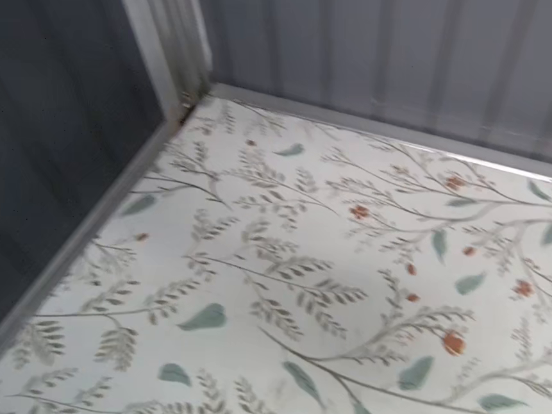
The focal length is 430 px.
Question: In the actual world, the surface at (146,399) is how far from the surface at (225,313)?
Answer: roughly 6.8 cm

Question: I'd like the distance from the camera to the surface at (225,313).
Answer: roughly 31.5 cm

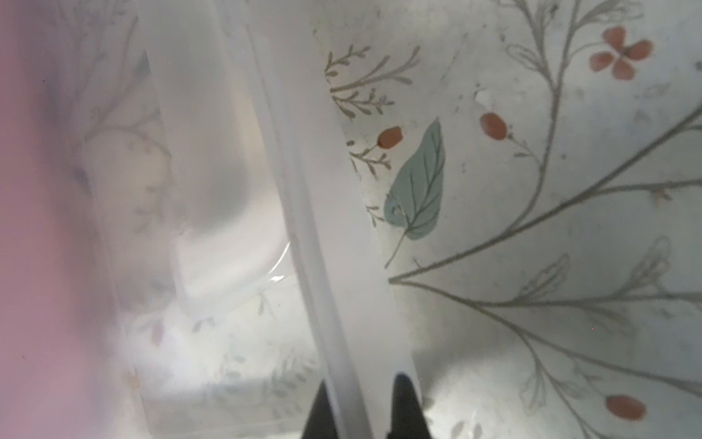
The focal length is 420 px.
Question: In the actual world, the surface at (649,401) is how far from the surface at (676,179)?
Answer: roughly 5.0 cm

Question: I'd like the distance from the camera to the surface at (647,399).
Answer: roughly 10.3 cm

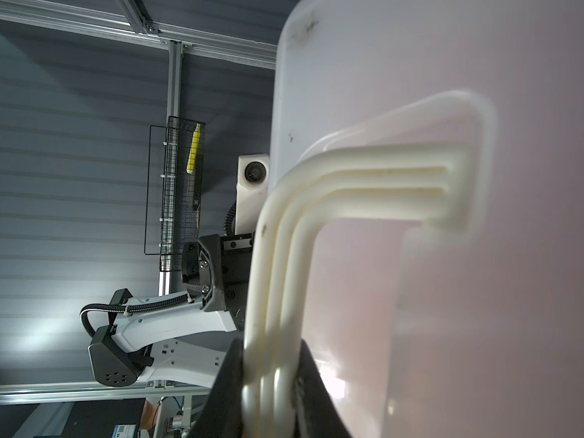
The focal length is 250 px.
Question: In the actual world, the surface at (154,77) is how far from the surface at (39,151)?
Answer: roughly 37.6 cm

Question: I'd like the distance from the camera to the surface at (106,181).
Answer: roughly 67.8 cm

